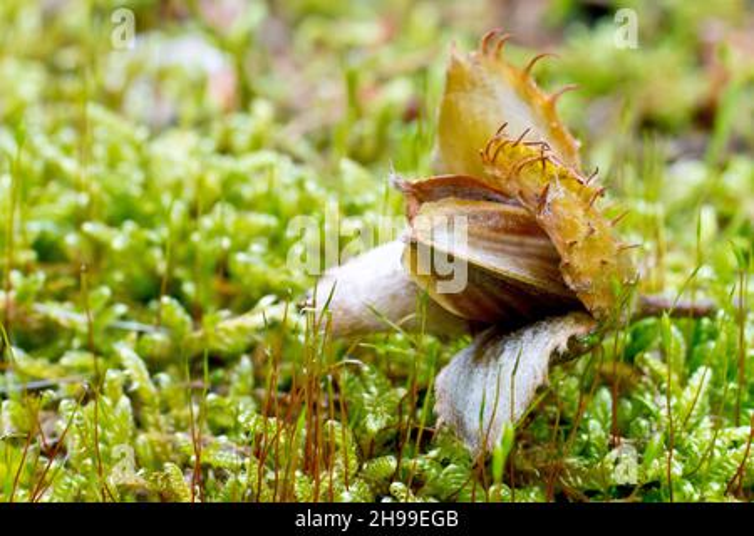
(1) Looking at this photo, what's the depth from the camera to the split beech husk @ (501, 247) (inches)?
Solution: Looks like 5.4 inches.
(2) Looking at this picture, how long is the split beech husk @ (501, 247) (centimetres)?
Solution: It's about 3.7 centimetres long.
